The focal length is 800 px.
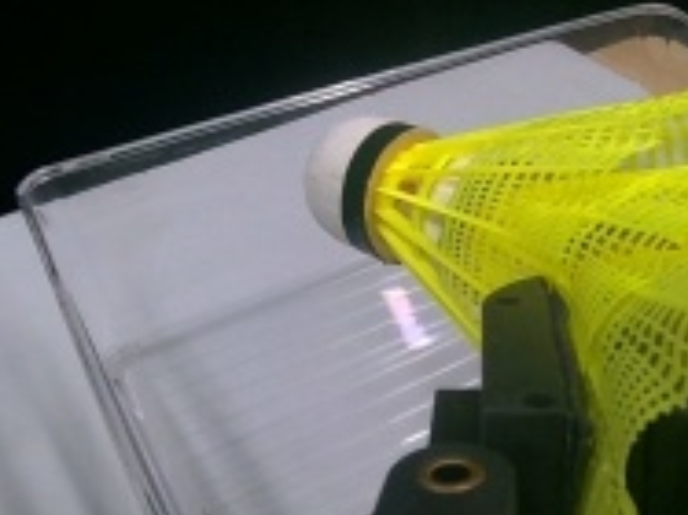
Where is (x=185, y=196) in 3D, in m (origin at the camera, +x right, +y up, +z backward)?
(-0.067, 0.026, -0.374)

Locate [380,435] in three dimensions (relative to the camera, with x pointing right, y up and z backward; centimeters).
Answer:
(1.2, -5.8, -26.3)

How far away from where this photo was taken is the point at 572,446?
0.231 feet

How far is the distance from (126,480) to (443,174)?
17.7 centimetres

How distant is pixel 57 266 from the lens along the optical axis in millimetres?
227

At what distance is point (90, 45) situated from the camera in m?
0.63

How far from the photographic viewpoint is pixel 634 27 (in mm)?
330

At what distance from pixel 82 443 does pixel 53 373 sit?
36 mm

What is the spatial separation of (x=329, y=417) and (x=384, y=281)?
0.07m

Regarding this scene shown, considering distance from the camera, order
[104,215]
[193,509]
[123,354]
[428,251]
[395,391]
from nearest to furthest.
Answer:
[428,251] → [193,509] → [395,391] → [123,354] → [104,215]

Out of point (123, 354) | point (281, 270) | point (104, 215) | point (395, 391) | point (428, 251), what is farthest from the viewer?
point (104, 215)

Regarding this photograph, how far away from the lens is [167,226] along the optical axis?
360 mm

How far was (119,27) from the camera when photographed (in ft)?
2.10

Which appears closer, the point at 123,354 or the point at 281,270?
the point at 123,354

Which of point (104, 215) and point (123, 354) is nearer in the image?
point (123, 354)

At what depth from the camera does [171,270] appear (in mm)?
337

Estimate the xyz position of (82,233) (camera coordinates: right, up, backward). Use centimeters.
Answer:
(-10.5, 0.9, -36.0)

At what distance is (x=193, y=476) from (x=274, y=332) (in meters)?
0.06

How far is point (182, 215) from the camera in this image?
36.5 centimetres

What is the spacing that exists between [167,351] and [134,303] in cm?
3.1

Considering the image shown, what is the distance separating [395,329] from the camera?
0.30 meters

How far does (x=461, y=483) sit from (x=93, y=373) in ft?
0.51

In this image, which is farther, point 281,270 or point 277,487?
point 281,270
